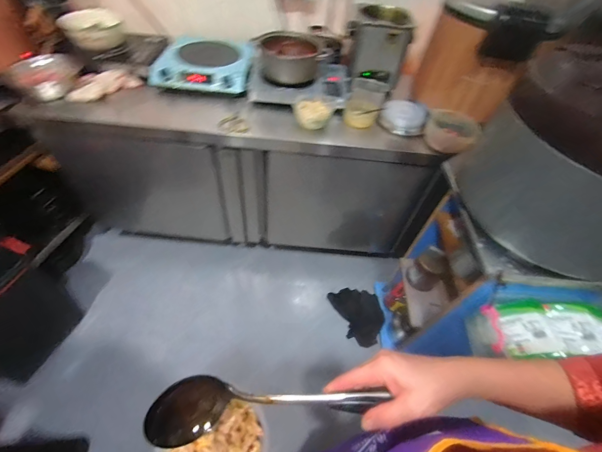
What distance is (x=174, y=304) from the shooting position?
1.471 metres

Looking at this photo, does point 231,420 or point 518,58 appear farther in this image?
point 518,58

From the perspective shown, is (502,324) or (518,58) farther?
(518,58)

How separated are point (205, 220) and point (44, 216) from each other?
682 millimetres

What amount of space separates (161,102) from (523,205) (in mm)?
1329

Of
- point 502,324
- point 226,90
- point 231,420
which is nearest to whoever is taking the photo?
point 231,420

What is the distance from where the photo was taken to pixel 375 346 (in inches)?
53.68

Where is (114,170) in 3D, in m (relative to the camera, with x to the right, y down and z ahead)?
(-0.888, -0.265, 1.376)

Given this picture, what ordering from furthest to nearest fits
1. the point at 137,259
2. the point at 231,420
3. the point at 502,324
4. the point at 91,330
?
the point at 137,259 → the point at 91,330 → the point at 502,324 → the point at 231,420

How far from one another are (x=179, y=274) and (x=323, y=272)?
2.547 feet

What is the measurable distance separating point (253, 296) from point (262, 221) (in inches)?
15.93

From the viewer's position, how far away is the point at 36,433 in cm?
106.4

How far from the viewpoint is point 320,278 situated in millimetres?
1542

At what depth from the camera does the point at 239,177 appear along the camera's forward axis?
1.188 m

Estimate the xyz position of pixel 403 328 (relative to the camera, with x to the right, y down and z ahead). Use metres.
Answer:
(0.473, 0.476, 1.338)

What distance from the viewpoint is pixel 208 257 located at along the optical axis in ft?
5.242

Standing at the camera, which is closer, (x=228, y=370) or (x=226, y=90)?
(x=226, y=90)

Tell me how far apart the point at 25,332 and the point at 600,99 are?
189.4 centimetres

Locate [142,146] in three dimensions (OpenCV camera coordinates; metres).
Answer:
(-0.757, -0.381, 1.378)

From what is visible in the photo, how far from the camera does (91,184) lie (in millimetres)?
1351

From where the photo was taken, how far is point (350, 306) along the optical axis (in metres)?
1.457

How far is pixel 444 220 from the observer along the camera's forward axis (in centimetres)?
102.6

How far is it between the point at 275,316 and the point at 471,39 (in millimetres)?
1400
